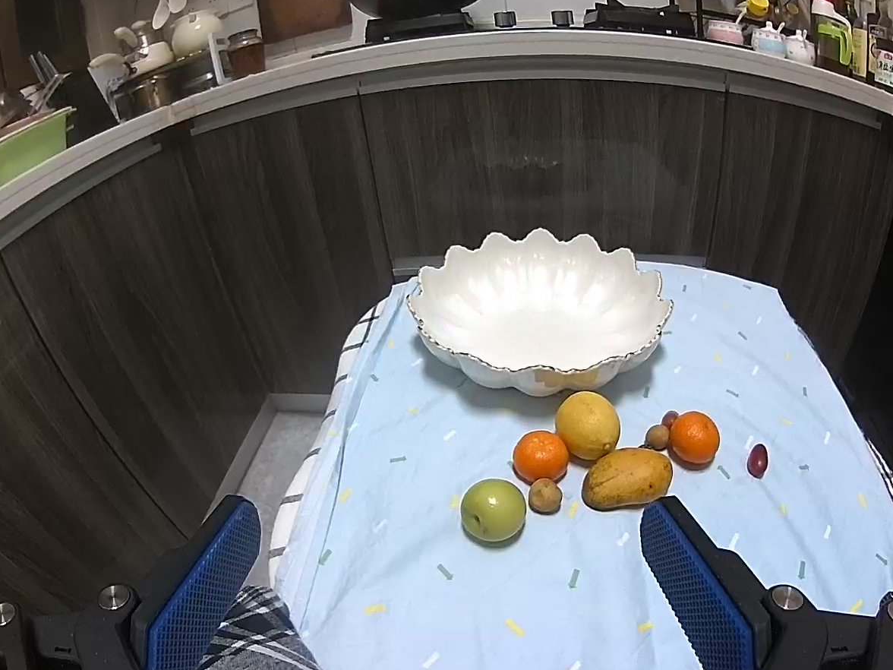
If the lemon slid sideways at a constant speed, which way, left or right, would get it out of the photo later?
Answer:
Left.
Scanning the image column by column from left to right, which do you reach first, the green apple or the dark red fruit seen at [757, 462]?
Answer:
The green apple.
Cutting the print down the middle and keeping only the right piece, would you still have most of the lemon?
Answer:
Yes.
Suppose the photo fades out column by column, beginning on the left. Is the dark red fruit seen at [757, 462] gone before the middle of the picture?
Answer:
No.
